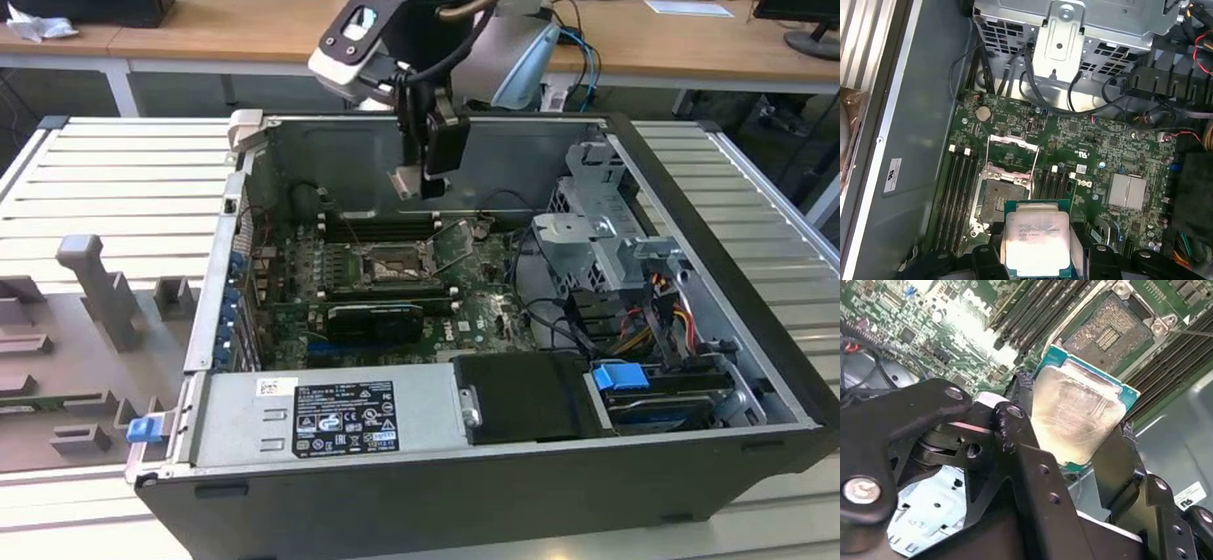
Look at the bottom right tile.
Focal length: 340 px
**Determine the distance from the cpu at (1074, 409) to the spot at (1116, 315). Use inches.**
6.3

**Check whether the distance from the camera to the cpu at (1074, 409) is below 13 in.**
yes

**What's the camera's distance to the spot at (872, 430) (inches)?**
3.0

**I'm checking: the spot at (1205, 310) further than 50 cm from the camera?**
no

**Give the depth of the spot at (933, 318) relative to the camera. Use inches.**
11.4

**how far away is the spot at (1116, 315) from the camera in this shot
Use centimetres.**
27.3

